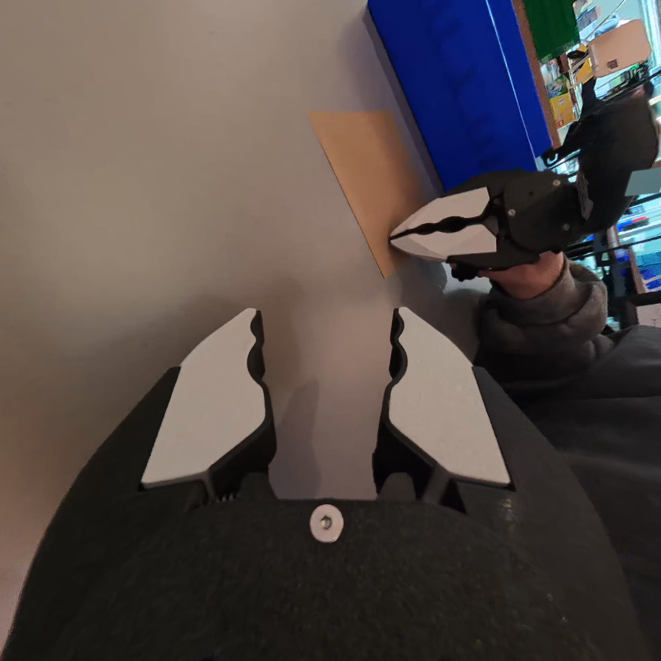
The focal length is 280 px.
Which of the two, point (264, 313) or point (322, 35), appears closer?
point (264, 313)

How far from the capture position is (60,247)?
11.6cm

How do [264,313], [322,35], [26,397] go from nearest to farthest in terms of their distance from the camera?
[26,397]
[264,313]
[322,35]

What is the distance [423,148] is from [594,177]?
0.239 meters

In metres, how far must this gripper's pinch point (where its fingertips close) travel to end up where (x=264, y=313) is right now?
0.051

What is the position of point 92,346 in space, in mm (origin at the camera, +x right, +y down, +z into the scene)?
(-101, 7, 118)

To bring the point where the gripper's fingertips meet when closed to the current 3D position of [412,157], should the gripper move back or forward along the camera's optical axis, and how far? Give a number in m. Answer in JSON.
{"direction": "forward", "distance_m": 0.198}

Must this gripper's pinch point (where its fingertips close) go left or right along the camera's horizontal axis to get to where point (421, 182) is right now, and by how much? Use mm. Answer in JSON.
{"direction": "right", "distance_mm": 116}

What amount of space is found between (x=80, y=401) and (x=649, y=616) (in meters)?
0.331

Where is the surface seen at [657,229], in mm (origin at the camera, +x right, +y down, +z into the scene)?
(3940, -1222, 3343)

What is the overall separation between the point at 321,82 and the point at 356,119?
4.6 centimetres

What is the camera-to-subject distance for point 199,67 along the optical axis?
170 mm

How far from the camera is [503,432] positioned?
0.069 meters

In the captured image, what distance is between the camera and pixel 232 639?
0.037 m

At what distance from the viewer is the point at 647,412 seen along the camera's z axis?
252 millimetres

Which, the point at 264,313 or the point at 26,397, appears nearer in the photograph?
the point at 26,397

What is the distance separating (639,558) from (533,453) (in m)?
0.236

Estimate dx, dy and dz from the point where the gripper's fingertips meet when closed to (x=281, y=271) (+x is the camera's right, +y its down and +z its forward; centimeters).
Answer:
(-3.2, -3.0, 4.5)

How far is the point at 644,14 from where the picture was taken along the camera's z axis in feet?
11.021

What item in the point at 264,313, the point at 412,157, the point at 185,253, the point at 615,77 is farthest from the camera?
the point at 615,77

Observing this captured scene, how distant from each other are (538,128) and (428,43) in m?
0.256

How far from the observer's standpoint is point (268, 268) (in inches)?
7.15

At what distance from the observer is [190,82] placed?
16.5cm

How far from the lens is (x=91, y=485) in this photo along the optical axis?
58mm

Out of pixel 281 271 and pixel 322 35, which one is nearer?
pixel 281 271

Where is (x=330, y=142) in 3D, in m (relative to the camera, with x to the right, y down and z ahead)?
(0.000, -0.165, 0.243)

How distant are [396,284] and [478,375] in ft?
0.655
